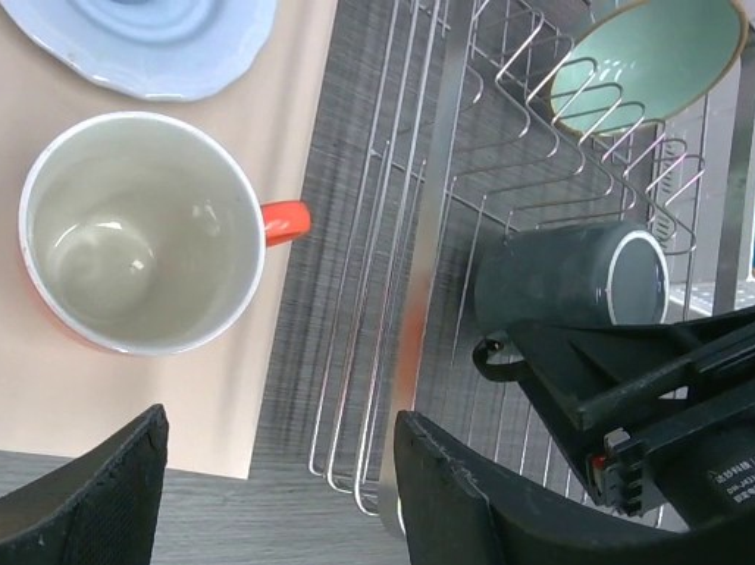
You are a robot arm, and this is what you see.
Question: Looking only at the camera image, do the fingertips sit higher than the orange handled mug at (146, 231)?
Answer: No

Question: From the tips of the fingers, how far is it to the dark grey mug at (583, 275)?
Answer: 9.9 inches

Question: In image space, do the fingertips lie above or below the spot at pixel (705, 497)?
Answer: Above

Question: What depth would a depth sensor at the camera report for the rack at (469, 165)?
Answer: 16.9 inches

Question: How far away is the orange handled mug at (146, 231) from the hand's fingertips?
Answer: 6.8 inches

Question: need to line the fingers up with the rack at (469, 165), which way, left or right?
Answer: Right

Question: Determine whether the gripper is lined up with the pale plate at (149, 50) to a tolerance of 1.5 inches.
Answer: No

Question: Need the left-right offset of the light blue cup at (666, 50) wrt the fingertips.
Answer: Right: 10.5 inches

